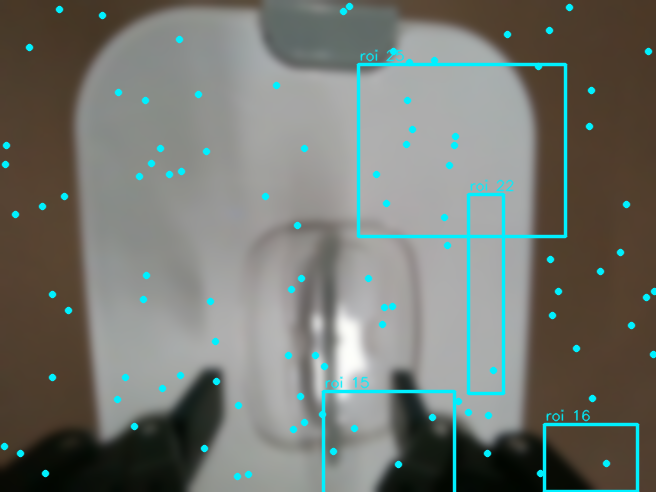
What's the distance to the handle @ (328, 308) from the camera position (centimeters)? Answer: 20.6 centimeters
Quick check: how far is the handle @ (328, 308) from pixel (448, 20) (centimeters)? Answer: 30.2 centimeters
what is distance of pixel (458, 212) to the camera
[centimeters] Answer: 21.4 centimeters
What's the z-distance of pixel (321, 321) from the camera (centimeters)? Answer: 20.7 centimeters
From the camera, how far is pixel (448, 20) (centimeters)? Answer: 35.7 centimeters
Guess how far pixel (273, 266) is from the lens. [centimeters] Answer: 20.0 centimeters
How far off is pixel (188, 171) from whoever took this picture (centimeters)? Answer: 18.6 centimeters
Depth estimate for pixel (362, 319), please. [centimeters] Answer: 21.2 centimeters
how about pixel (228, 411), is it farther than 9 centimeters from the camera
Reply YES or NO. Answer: YES
